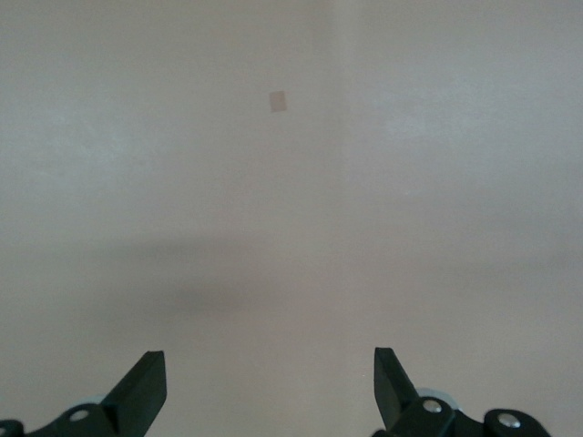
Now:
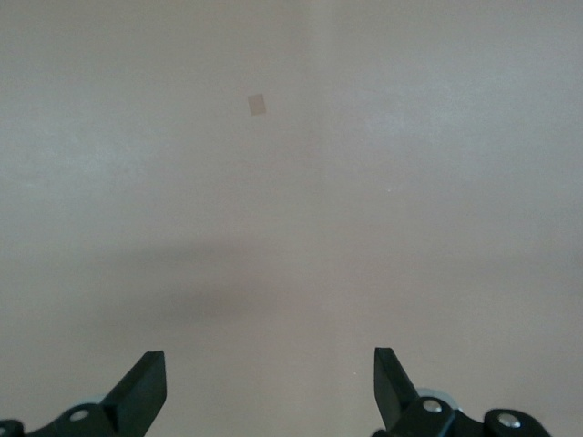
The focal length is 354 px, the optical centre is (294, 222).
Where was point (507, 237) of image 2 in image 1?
[522, 244]
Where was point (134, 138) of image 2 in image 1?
[151, 130]
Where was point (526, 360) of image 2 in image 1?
[534, 368]
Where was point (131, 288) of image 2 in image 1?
[142, 281]
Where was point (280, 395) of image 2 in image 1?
[287, 395]
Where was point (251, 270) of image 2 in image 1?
[264, 269]
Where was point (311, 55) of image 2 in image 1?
[334, 54]
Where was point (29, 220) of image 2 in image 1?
[41, 209]
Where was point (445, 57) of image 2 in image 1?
[469, 62]
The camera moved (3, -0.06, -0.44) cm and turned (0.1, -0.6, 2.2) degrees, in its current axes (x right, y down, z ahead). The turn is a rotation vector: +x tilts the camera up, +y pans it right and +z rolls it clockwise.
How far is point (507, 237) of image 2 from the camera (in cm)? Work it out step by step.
Same point in image 1: (522, 244)
Lens distortion: small
With the camera's turn undone = (522, 244) rotated by (-0.1, 0.6, -2.2) degrees = (528, 236)
Shift in x = 528 - 507 = 21 px
Pixels from centre = 528 - 294 = 234 px
Depth = (focal length * move right - pixels from centre * move ahead) / shift = (354 * 3 - 234 * (-0.44)) / 21 = (1062 - (-102.96)) / 21 = 1164.96 / 21 = 55.5 cm
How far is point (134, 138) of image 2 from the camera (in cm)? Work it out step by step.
Same point in image 1: (151, 130)
Lens distortion: small
With the camera's turn undone = (151, 130) rotated by (-0.1, 0.6, -2.2) degrees = (152, 137)
Shift in x = 152 - 134 = 18 px
Pixels from centre = 152 - 294 = -142 px
Depth = (focal length * move right - pixels from centre * move ahead) / shift = (354 * 3 - (-142) * (-0.44)) / 18 = (1062 - 62.48) / 18 = 999.52 / 18 = 55.5 cm
